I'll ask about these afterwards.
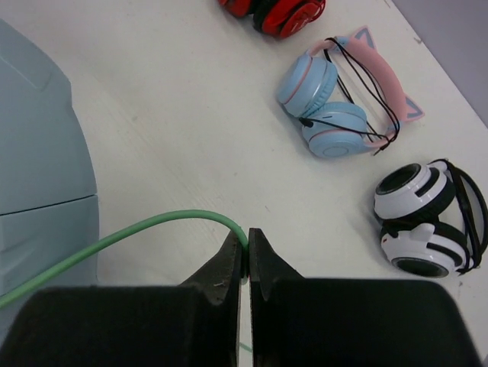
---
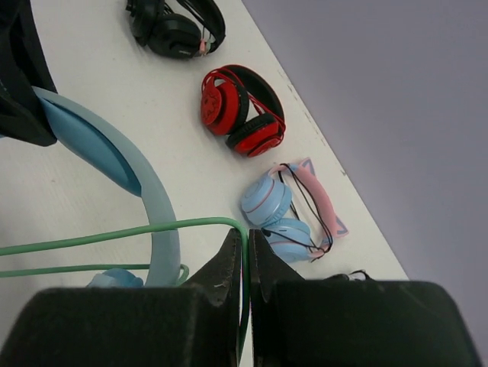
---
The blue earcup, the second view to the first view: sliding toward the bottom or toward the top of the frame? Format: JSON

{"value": "toward the top"}

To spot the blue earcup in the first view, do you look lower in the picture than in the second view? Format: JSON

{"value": "no"}

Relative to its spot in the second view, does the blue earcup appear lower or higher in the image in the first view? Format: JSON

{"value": "higher"}

